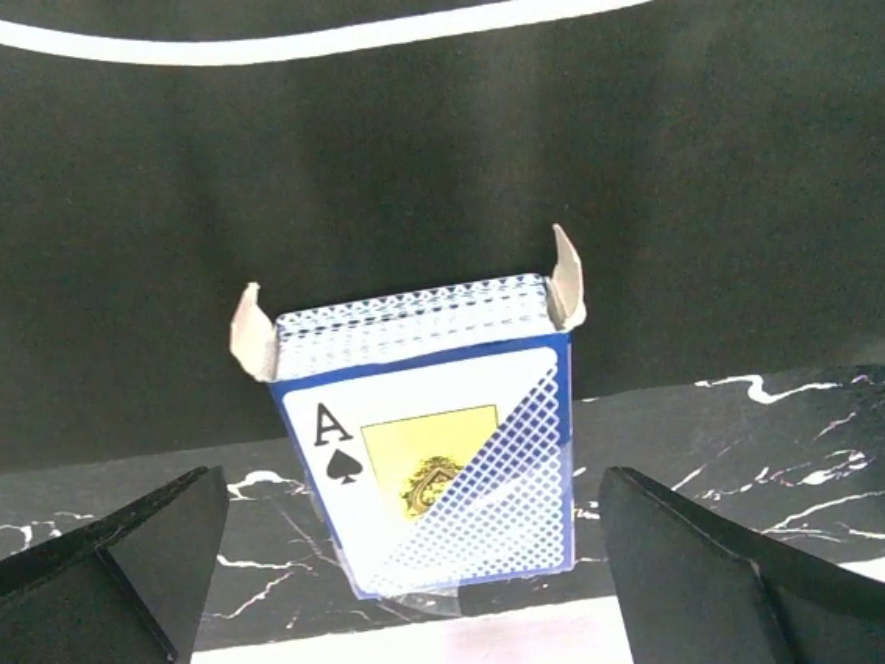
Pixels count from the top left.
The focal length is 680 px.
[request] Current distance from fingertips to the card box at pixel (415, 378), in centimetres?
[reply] About 2.0 centimetres.
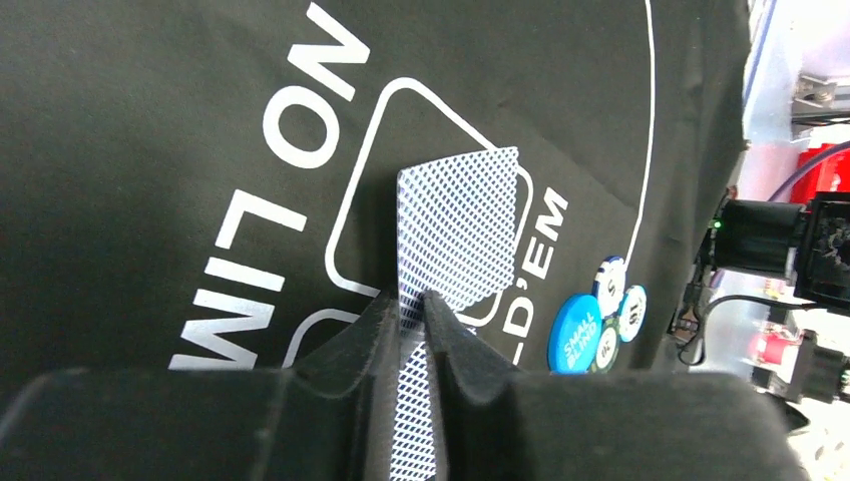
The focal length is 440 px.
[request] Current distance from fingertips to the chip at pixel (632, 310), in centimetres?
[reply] About 21.2 centimetres.
